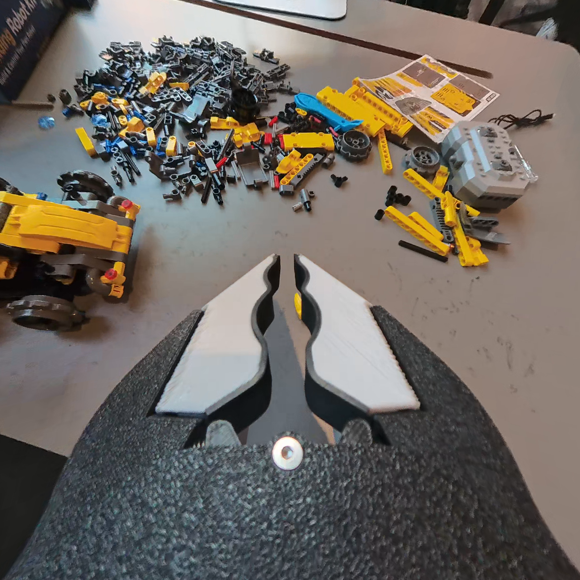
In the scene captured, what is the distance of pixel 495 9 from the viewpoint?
52.61 inches

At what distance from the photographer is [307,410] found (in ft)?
0.631

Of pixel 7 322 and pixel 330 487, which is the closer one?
pixel 330 487

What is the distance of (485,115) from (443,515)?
477 mm

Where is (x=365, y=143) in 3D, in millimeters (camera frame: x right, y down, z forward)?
(85, -167, 299)

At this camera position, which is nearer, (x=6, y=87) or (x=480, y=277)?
(x=480, y=277)

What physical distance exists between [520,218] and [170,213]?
363 millimetres

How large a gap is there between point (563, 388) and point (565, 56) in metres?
0.571

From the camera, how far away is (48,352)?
19.3 cm

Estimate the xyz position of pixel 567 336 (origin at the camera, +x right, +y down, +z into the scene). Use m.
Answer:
(0.240, 0.040, 0.232)

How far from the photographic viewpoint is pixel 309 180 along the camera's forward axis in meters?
0.281

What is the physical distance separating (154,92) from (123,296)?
0.257m

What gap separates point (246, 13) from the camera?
1.345 feet

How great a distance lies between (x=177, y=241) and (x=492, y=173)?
308 millimetres

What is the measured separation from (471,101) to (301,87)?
23.7cm

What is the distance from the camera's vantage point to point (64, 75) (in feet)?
1.030

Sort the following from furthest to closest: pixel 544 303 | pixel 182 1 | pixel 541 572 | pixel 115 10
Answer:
pixel 182 1 → pixel 115 10 → pixel 544 303 → pixel 541 572

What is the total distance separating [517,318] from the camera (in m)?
0.235

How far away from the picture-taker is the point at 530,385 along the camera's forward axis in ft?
0.697

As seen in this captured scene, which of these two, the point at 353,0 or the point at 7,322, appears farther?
the point at 353,0

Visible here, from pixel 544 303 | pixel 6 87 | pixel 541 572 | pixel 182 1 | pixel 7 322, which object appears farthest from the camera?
pixel 182 1

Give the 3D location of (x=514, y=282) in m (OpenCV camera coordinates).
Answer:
(0.211, -0.008, 0.250)

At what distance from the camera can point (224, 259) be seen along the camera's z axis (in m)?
0.235
